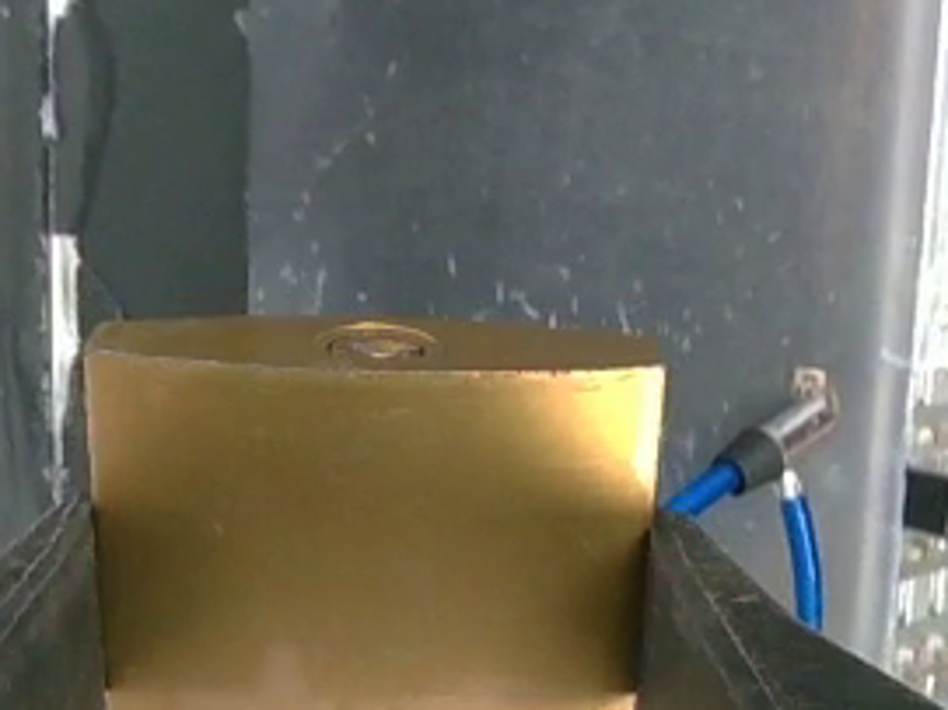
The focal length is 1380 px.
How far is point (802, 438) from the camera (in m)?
0.583
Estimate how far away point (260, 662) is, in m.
0.133
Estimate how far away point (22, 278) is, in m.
0.368
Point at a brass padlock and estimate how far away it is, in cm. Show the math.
Location: (376, 529)
Endpoints: (99, 543), (645, 543)
Apparent size = 645 - 99 = 546 px
Actual size ≈ 5.4 cm
Distance from the camera = focal length * actual size / apparent size = 1380 * 5.4 / 546 = 13.6 cm
